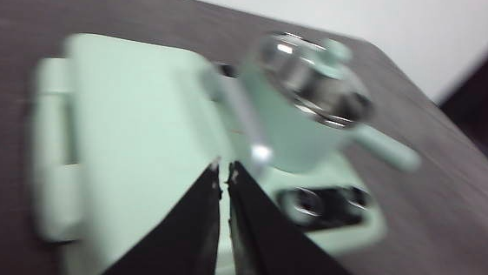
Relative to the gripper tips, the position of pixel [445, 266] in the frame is lower.
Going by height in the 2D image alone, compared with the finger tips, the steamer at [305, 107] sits higher.
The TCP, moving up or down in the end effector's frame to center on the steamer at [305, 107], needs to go 9.2 cm down.
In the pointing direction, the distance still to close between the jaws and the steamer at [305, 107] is 25.4 cm.
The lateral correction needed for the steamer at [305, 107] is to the right.
